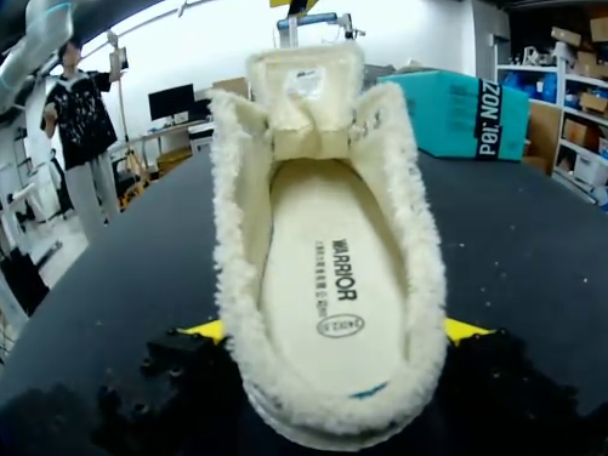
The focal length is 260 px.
Comparing point (532,210) and the insole at (336,277), the more distant object is point (532,210).
The segment joining the insole at (336,277) and point (453,305) has a length of 69 mm.
The z-distance from the camera to point (540,283) is 108 mm.
Point (195,205) sits 266 mm from the camera.
Seen from the camera, point (537,138) lies at a depth of 1352 mm.
